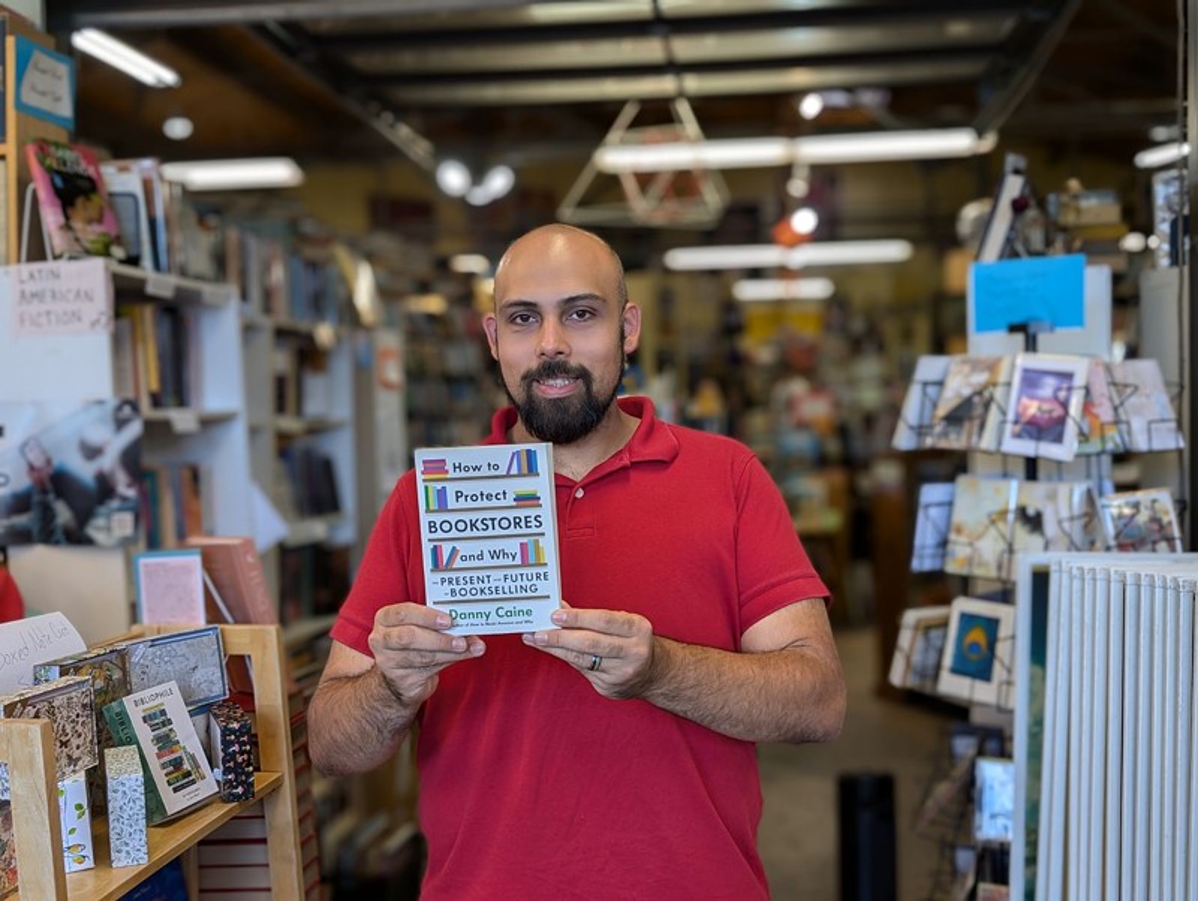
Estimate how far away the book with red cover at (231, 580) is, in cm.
262.7
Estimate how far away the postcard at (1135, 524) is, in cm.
285.5
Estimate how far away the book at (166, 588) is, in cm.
256.1
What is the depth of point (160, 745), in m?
2.04
